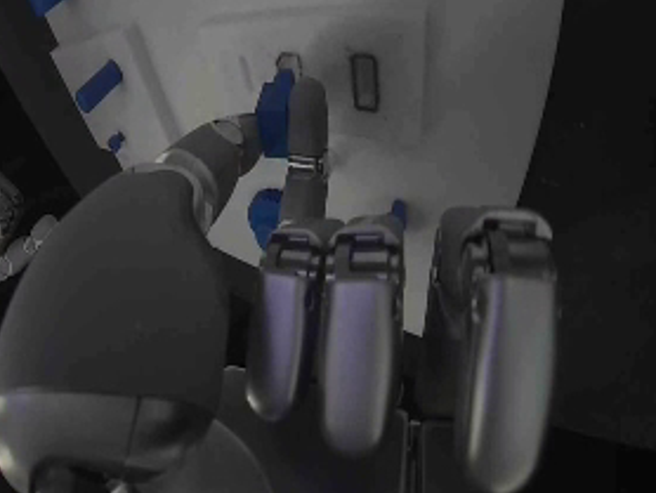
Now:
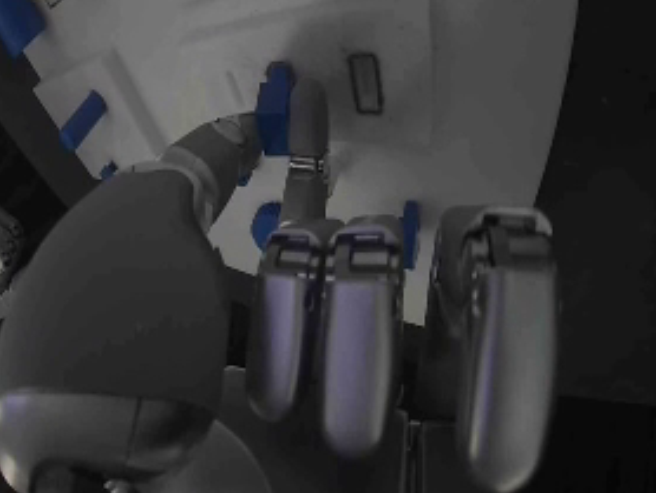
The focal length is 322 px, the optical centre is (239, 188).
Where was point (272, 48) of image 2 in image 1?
[284, 40]
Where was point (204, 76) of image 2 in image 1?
[219, 58]
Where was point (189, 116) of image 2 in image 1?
[201, 97]
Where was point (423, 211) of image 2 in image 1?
[410, 210]
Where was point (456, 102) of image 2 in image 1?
[445, 110]
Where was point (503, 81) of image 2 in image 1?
[488, 95]
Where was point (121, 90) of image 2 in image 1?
[138, 63]
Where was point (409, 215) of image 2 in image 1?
[397, 214]
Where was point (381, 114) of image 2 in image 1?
[376, 112]
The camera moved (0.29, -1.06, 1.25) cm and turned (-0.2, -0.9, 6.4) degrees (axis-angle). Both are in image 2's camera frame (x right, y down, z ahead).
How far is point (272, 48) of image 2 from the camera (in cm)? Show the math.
Same point in image 1: (284, 40)
Lens distortion: too large to triangulate
Estimated depth: about 12.3 cm
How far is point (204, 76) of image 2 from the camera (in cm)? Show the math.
Same point in image 1: (219, 58)
Lens distortion: too large to triangulate
Estimated depth: about 14.9 cm
